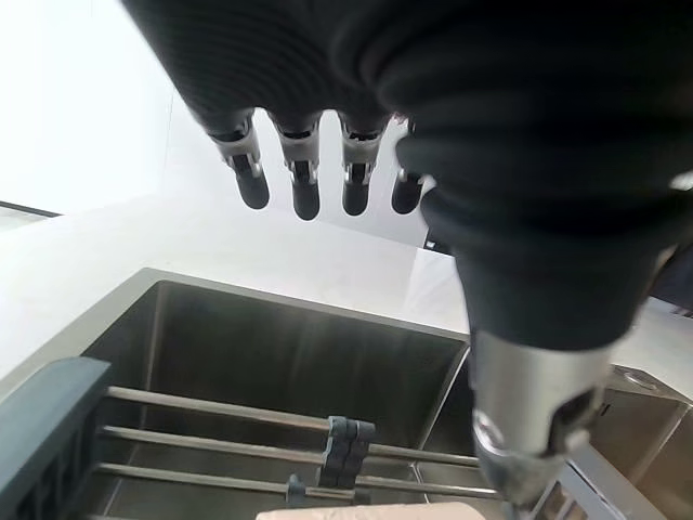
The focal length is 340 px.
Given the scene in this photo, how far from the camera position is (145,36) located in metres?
0.066

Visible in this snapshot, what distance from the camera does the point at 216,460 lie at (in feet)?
0.705

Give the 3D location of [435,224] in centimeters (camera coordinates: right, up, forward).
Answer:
(1.5, 1.0, 5.9)

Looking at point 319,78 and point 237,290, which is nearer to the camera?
point 319,78

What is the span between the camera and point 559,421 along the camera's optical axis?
6.3 centimetres

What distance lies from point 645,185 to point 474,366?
0.140ft

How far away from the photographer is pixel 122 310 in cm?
24.1

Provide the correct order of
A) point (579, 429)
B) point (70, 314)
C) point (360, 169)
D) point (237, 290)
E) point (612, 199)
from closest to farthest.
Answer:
1. point (612, 199)
2. point (579, 429)
3. point (360, 169)
4. point (70, 314)
5. point (237, 290)

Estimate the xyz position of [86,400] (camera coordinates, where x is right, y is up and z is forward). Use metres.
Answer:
(-0.119, -0.053, 0.152)

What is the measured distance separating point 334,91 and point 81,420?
0.564 feet

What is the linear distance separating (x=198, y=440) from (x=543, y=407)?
16.7 cm

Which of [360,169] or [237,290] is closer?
[360,169]

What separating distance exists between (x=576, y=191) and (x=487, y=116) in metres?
0.015

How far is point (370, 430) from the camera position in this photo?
19.4 centimetres

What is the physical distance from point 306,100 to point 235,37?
0.020m

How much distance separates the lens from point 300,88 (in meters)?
0.076

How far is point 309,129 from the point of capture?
11.9 centimetres

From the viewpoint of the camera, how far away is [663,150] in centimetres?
4.0

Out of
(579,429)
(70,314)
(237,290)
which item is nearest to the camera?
(579,429)

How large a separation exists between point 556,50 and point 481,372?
0.174ft

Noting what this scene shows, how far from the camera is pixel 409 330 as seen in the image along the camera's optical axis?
375 mm

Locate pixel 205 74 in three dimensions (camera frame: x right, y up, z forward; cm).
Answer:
(-3.1, 4.5, 7.3)

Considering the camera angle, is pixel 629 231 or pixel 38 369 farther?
pixel 38 369
